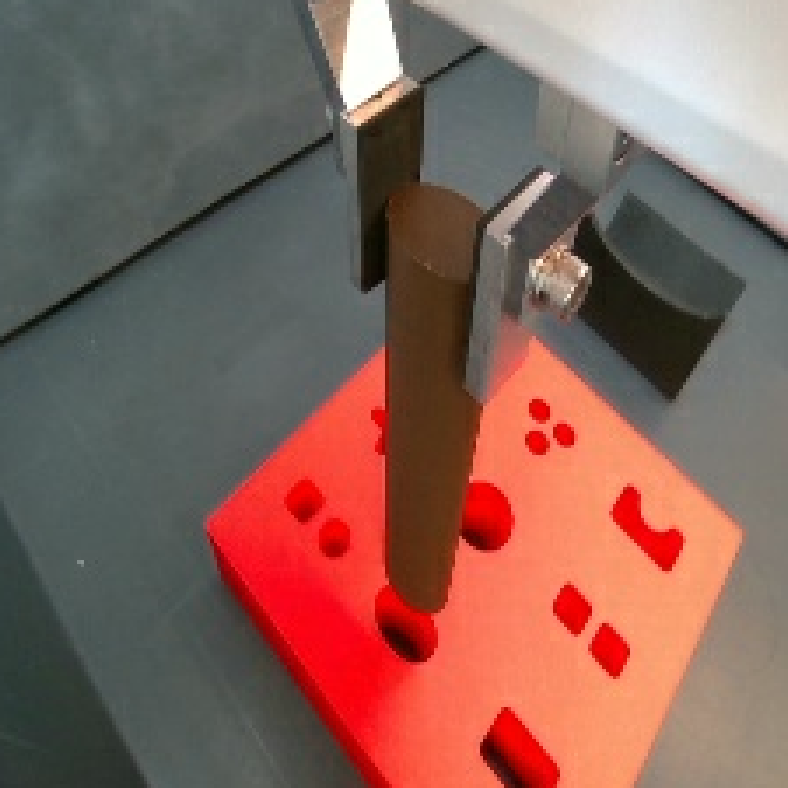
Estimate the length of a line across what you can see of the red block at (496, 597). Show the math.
Real size ≈ 23.3 cm
Edges: (347, 743), (653, 445)
Size in the image = √((653 − 347)² + (743 − 445)²) = 427 px
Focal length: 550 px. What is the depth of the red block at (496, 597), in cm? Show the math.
Distance = focal length × real size / size in the image = 550 × 23.3 / 427 = 30.0 cm
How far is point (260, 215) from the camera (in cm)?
48.6
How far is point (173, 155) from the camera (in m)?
0.453
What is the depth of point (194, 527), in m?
0.351
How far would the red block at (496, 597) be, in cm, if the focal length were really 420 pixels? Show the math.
Distance = focal length × real size / size in the image = 420 × 23.3 / 427 = 22.9 cm
